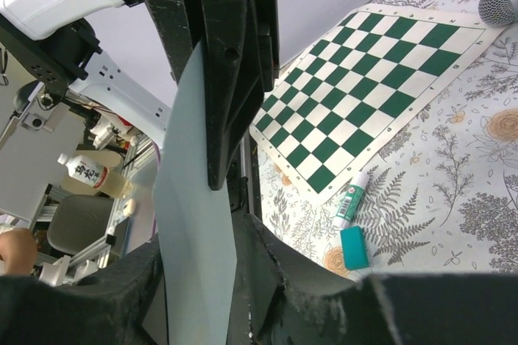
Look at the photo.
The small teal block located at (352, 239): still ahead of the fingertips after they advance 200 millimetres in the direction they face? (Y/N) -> N
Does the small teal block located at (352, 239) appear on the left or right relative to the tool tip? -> right
